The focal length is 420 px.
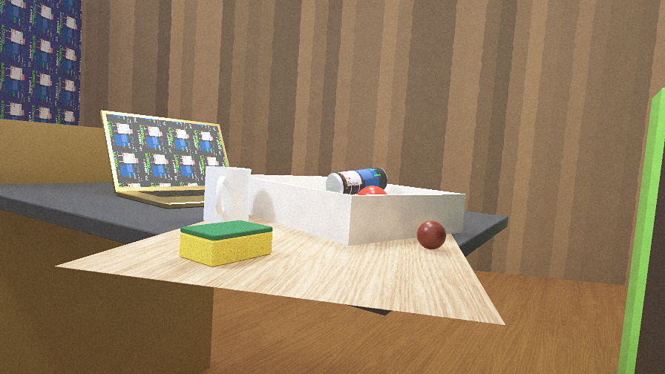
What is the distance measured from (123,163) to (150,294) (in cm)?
64.1

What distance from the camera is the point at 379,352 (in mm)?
2020

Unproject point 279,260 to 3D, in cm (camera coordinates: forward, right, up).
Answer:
(51.2, -6.5, -9.0)

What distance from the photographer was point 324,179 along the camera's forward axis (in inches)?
42.91

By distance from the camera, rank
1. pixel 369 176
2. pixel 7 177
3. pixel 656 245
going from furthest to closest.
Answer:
pixel 7 177
pixel 656 245
pixel 369 176

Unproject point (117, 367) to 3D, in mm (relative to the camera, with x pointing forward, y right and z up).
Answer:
(1400, -717, -603)

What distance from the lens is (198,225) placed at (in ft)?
1.670

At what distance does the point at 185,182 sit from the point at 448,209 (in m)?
0.718

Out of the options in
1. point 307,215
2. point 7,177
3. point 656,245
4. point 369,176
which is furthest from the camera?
point 7,177

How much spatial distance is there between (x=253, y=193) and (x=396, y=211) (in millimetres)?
307

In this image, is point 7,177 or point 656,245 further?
point 7,177

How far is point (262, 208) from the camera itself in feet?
2.678

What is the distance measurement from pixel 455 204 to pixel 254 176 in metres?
0.445

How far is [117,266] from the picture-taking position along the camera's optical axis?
0.445 meters

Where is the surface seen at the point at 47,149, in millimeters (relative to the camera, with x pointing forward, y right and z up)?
(1152, -781, 103)

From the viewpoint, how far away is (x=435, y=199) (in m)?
0.752

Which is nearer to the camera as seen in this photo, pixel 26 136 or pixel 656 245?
pixel 656 245

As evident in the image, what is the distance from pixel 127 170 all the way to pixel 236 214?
45.4cm

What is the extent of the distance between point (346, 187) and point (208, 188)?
26.0cm

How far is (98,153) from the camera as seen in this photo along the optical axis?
4.176 ft

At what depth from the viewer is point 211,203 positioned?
73.5 cm

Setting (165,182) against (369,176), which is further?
(165,182)

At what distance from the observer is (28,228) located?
1.131m
